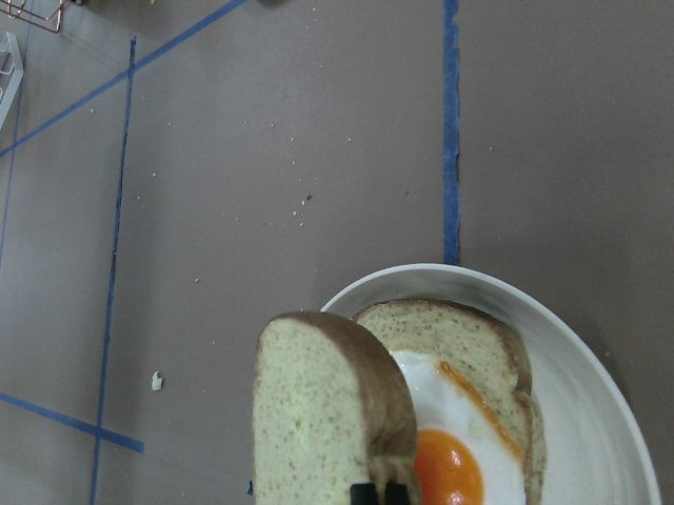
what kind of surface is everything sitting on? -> grey surface with blue tape lines
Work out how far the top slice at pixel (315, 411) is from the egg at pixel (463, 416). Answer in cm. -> 8.1 centimetres.
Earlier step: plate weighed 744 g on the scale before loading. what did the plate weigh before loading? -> 744 g
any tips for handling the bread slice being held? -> Grip it lightly so the soft bread doesn't squash or tear.
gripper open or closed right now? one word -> Closed
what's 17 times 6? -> 102
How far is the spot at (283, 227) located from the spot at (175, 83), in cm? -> 23.3 centimetres.
